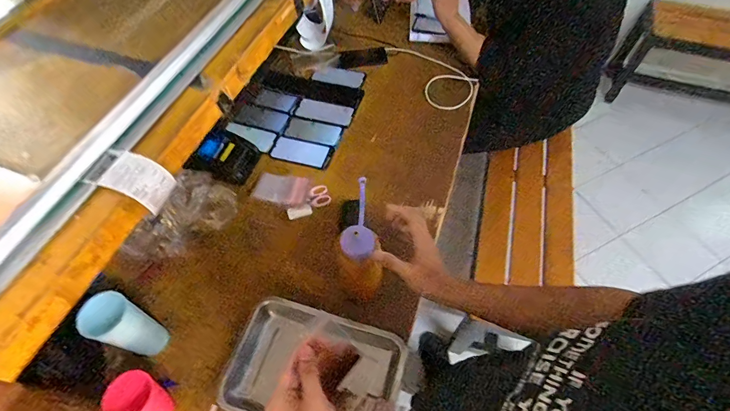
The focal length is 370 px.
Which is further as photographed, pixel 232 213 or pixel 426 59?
pixel 426 59

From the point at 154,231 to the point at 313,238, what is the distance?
0.348m

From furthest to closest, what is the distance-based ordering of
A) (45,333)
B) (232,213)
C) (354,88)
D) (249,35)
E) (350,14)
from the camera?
(350,14), (354,88), (232,213), (249,35), (45,333)

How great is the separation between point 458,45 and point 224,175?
2.617 feet

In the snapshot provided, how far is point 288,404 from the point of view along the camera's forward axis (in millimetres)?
390

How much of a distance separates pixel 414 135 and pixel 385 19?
0.536 meters

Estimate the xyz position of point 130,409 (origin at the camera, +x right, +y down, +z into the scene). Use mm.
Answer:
(-368, 320, 585)

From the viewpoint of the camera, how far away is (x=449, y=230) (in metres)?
1.365

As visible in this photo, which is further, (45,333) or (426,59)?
(426,59)

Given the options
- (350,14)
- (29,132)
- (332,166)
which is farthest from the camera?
(350,14)

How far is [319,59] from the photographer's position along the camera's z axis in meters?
1.172

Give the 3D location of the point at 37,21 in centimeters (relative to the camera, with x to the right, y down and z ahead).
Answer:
(-57.1, -32.0, 64.9)

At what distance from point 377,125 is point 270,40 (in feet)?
1.449

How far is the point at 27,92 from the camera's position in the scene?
1.805 feet

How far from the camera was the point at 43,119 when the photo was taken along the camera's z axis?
54.2cm

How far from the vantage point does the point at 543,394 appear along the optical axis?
11.02 inches

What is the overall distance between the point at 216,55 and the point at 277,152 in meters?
0.437

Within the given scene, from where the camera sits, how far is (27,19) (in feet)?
2.114

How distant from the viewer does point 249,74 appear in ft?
2.081

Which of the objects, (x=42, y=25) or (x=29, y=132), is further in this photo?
(x=42, y=25)

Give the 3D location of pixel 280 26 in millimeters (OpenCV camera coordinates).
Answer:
(-157, -329, 686)

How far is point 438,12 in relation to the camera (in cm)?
112.3

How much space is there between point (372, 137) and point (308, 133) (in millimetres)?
183
